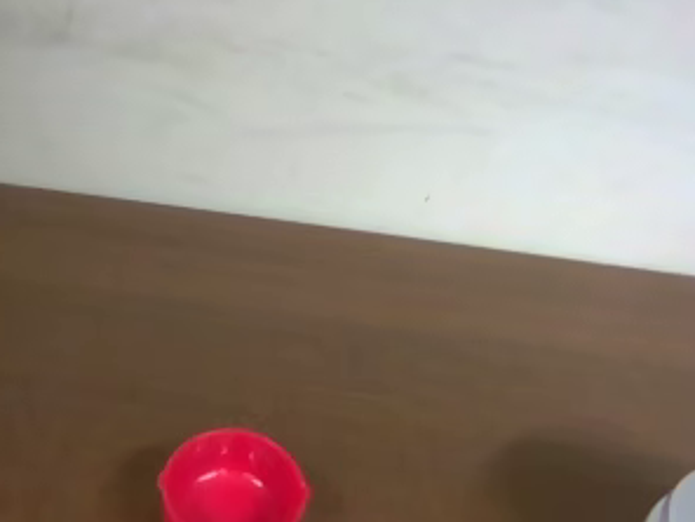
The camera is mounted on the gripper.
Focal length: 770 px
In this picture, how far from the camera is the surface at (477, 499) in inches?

Maybe 14.6 in.

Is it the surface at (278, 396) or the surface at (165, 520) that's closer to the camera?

It's the surface at (165, 520).

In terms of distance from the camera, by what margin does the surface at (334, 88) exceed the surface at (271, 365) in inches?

Estimated 6.1 in.

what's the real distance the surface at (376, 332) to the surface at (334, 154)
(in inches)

Just about 7.0 in.

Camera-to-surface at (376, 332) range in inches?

I'd say 19.6 in.

